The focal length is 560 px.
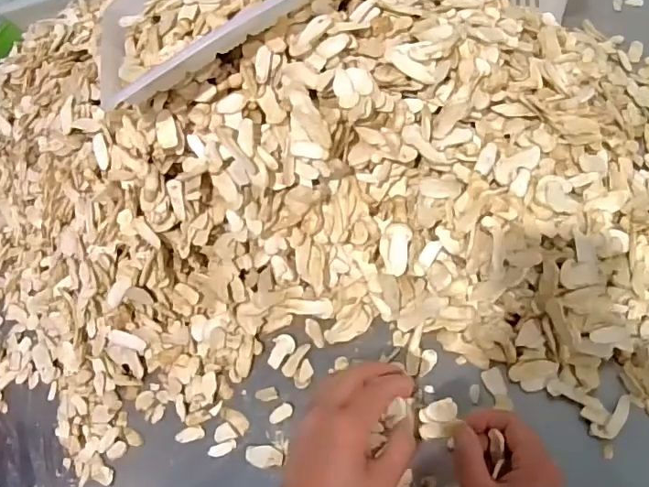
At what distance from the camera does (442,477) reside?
1.467ft

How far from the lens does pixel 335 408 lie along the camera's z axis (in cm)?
37.3

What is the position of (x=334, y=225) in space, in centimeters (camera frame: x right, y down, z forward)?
(0.9, -1.6, 49.4)

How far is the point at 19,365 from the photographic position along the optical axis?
646 millimetres

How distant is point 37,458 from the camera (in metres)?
0.571

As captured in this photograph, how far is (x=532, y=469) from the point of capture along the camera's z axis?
34.8 centimetres

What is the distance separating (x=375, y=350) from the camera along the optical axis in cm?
52.2

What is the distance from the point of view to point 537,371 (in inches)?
18.25

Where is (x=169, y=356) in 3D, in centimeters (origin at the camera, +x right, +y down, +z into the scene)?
(-16.7, 11.8, 57.6)

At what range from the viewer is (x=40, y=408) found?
0.607 meters

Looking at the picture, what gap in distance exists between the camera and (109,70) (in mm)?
469
